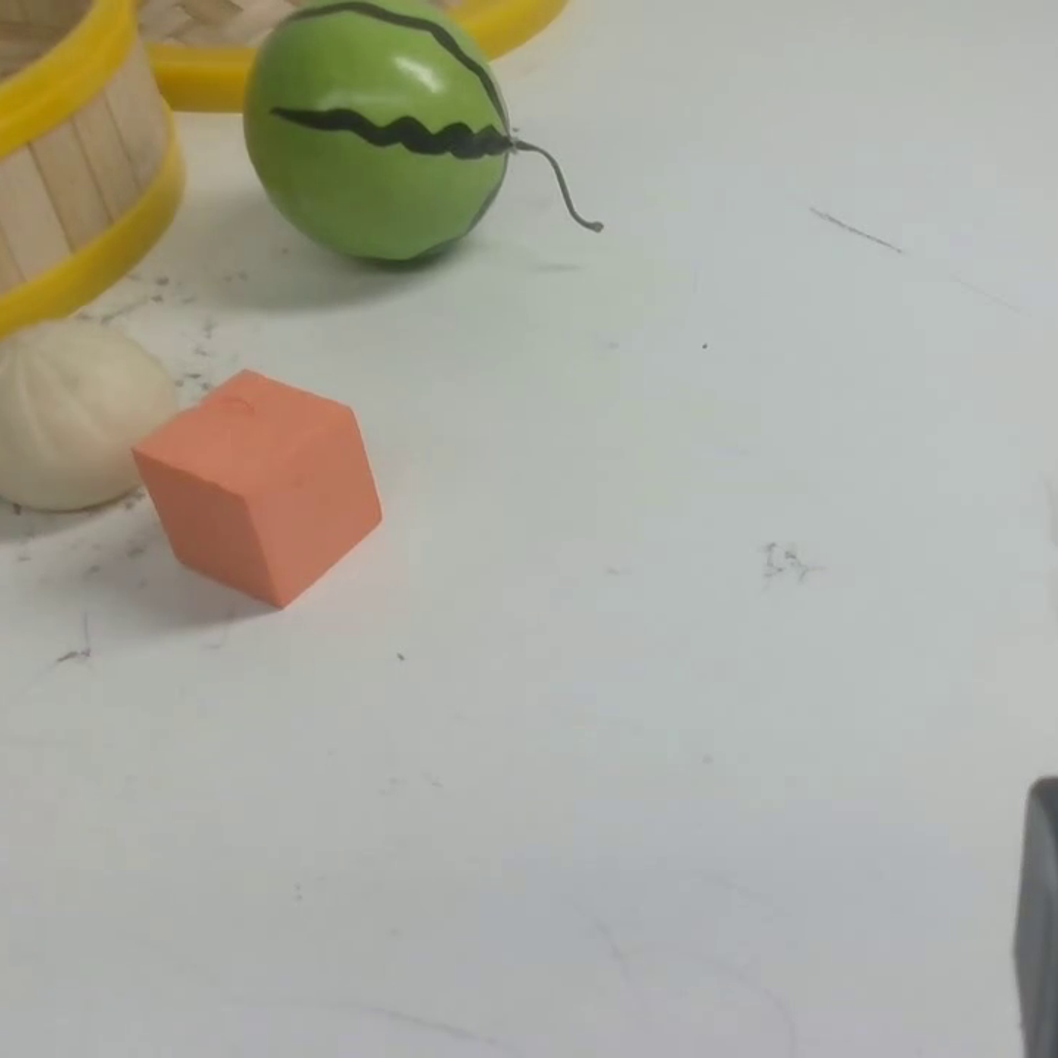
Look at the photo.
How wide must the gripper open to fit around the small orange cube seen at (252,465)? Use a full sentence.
The estimated width of the small orange cube seen at (252,465) is 2.1 in.
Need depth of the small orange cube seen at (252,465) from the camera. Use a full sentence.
The distance between the camera and the small orange cube seen at (252,465) comes out to 11.6 in.
